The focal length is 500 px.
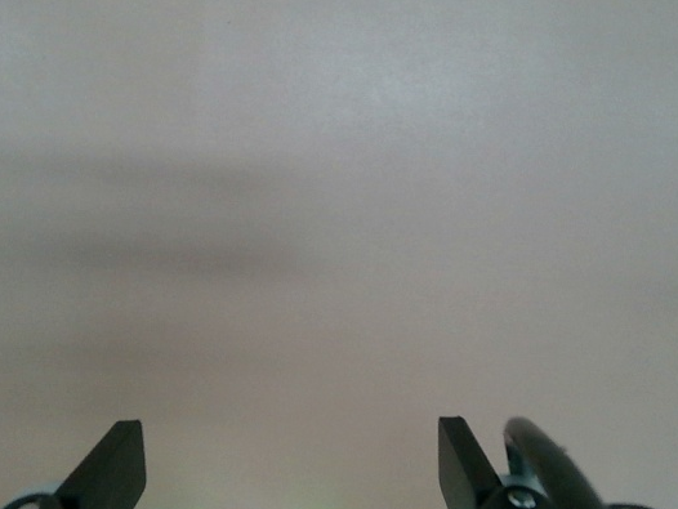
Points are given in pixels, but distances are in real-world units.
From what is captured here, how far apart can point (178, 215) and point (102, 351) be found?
20.6 centimetres

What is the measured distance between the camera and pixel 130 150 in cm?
56.1

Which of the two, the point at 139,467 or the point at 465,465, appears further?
the point at 139,467

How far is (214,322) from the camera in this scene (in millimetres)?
627

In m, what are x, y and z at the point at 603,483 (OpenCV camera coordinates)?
(0.385, 0.333, 0.738)

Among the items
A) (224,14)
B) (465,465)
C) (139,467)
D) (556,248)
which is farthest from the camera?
(556,248)

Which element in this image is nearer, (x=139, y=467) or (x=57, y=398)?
(x=139, y=467)

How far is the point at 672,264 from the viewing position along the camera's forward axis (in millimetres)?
646

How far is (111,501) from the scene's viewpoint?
12.6 cm

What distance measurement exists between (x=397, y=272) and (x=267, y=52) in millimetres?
301

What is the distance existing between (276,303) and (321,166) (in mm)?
179

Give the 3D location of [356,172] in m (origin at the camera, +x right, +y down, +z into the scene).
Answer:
(0.020, -0.097, 0.588)

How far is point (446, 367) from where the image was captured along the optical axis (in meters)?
0.668

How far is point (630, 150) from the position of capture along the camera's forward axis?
601mm

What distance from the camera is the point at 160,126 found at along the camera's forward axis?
0.556m

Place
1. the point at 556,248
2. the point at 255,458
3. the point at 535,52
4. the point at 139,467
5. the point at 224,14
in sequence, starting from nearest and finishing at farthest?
the point at 139,467 < the point at 224,14 < the point at 535,52 < the point at 556,248 < the point at 255,458

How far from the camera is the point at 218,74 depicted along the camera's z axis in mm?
545

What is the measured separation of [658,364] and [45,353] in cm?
80.8

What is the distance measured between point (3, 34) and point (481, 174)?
557 millimetres

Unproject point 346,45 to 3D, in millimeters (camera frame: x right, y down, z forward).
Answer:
(8, -233, 549)

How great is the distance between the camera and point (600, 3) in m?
0.551

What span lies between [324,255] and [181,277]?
0.178 m

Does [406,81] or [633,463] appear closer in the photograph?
[406,81]
